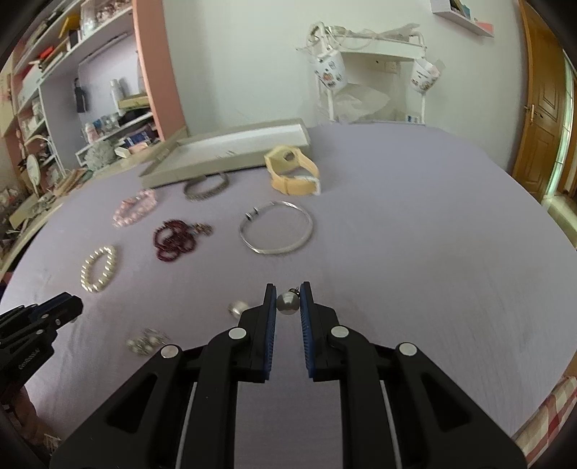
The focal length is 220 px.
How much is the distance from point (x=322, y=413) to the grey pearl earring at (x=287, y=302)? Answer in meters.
0.071 m
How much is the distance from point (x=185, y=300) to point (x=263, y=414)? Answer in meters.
0.107 m
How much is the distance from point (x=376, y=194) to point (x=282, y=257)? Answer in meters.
0.137 m
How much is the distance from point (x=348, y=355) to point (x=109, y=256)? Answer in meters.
0.272 m
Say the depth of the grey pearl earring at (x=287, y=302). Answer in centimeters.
11.0 cm
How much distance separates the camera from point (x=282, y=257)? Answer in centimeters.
18.6 cm
